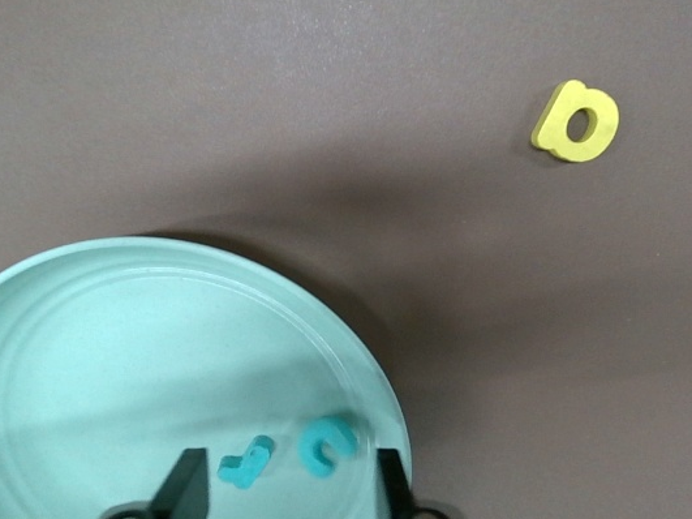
Determine the distance from point <562, 174> to point <493, 378>. (in m) Tell me briefly. -> Point <562, 174> and point <493, 378> sit about 0.086 meters from each other.
i need the depth for point <562, 174>
(in m) Tell me briefly. -> Point <562, 174> lies at roughly 0.191 meters from the camera.
What's the spatial distance between point <531, 489> and point <291, 331> (m)? Tell me briefly. -> Measured in 3D, the distance from point <531, 489> to point <291, 331> is 0.136 meters.
How far into the scene is point <665, 266>, counting from the camera (m)? Tell me briefly. -> Relative to the camera, point <665, 266> sits at a depth of 0.201 meters.
Find the distance between point <142, 111> and the camera. (in m) Tell me briefly. -> Relative to the camera, point <142, 111> sits at a depth of 0.181 meters.
